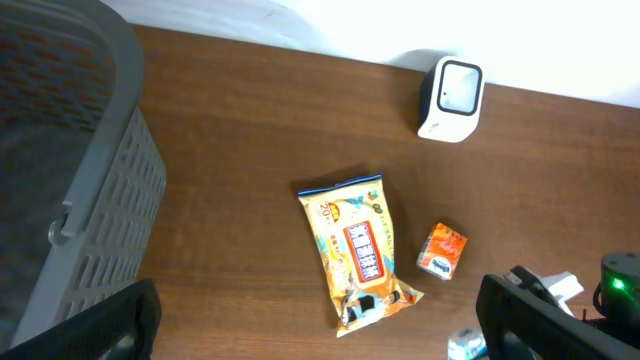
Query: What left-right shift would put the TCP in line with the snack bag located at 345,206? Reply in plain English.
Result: Roughly 3.6 cm to the right.
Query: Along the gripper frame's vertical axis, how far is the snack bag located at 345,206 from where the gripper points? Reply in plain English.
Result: Move 18.3 cm down.
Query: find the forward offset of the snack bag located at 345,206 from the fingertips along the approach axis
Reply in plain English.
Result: Approximately 36.1 cm.
